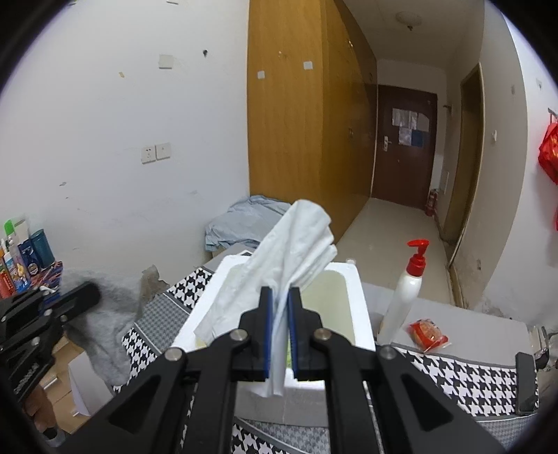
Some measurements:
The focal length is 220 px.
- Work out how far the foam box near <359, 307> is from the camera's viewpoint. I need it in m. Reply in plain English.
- Measured from the camera, the foam box near <359, 307> is 0.202 metres away.
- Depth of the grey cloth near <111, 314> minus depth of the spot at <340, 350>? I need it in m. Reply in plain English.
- In this image, the grey cloth near <111, 314> is behind the spot at <340, 350> by roughly 0.050 metres.
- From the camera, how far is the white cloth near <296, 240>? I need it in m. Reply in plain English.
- The camera is separated from the white cloth near <296, 240> by 0.125 metres.
